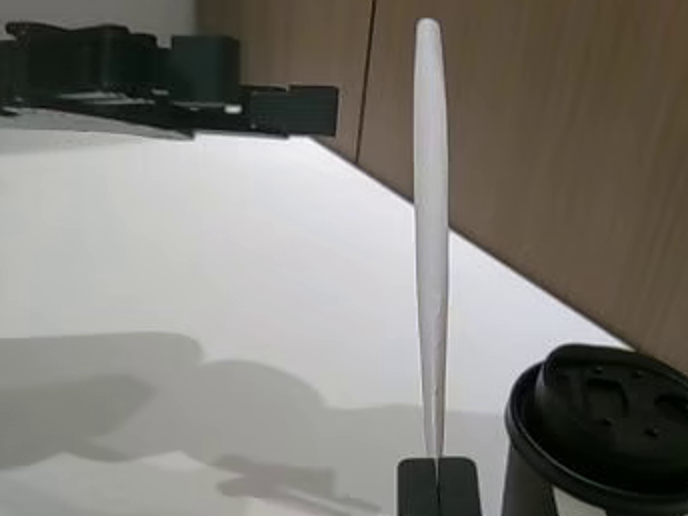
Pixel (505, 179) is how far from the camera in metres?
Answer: 0.604 metres or so.
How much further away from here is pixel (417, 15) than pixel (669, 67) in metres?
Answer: Pixel (417, 15) is farther by 0.180 metres.
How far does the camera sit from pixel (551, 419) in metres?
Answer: 0.297 metres.
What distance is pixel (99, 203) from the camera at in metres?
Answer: It's roughly 0.623 metres from the lens.
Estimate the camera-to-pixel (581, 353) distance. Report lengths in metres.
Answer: Close to 0.326 metres.
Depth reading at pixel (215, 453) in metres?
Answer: Close to 0.405 metres.
